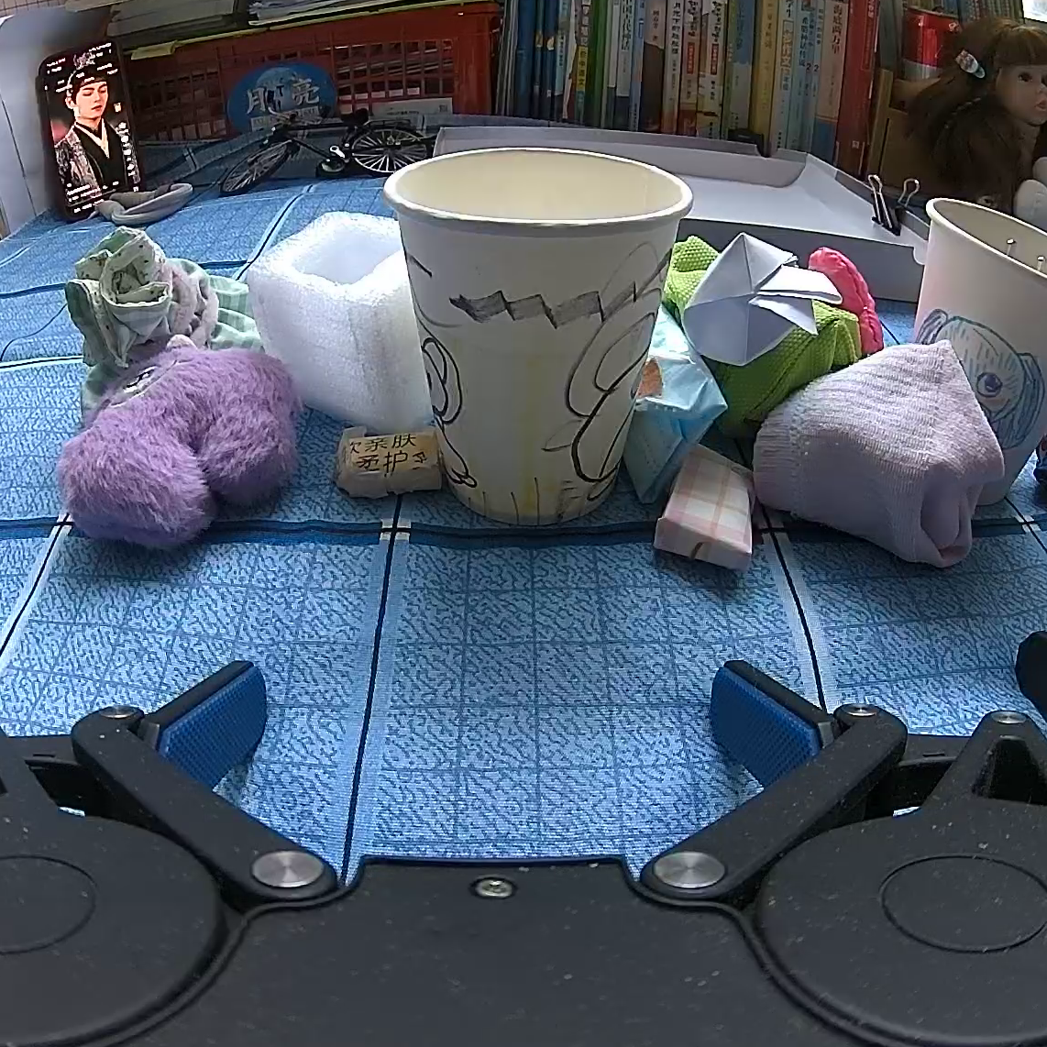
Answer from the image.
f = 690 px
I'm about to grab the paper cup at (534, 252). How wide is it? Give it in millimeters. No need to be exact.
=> About 58 mm
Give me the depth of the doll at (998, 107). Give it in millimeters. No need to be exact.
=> About 404 mm
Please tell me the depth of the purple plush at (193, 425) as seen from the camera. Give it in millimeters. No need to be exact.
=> About 185 mm
